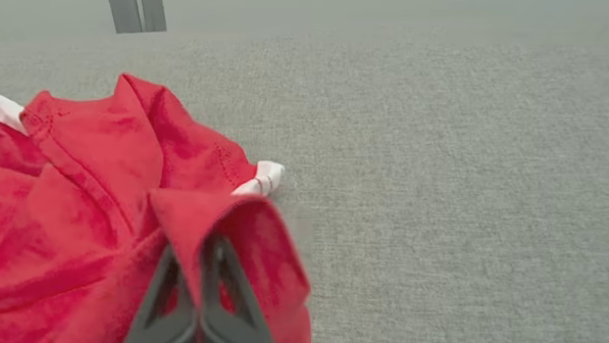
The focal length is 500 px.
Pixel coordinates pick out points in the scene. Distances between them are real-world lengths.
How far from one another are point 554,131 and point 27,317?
0.882 feet

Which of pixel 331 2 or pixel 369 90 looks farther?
pixel 331 2

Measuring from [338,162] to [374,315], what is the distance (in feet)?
0.296

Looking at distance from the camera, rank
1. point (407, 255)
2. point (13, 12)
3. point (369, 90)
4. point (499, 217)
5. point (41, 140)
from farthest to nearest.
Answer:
1. point (13, 12)
2. point (369, 90)
3. point (499, 217)
4. point (407, 255)
5. point (41, 140)

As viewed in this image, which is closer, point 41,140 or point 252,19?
point 41,140

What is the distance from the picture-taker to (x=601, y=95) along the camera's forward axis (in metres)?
0.327

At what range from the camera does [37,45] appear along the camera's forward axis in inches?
15.20

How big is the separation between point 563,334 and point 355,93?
17.0 cm

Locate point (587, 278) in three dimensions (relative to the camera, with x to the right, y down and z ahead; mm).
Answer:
(106, 42, 219)

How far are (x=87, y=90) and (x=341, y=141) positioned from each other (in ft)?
0.552

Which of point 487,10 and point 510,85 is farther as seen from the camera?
point 487,10

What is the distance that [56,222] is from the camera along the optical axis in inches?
6.72

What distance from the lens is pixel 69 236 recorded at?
0.169 metres

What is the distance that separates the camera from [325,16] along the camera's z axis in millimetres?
707

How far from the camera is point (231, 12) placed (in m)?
0.701

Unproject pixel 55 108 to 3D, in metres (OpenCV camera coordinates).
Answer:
(-0.107, -0.028, 0.206)

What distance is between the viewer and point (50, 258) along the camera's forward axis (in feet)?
0.537

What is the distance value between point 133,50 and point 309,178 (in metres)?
0.199

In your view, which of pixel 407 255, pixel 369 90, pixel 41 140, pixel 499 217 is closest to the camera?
pixel 41 140

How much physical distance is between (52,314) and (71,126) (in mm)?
83

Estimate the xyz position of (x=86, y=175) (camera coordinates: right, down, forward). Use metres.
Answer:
(-0.084, 0.001, 0.186)

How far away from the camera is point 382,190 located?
0.250m

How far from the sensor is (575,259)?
22.6 centimetres
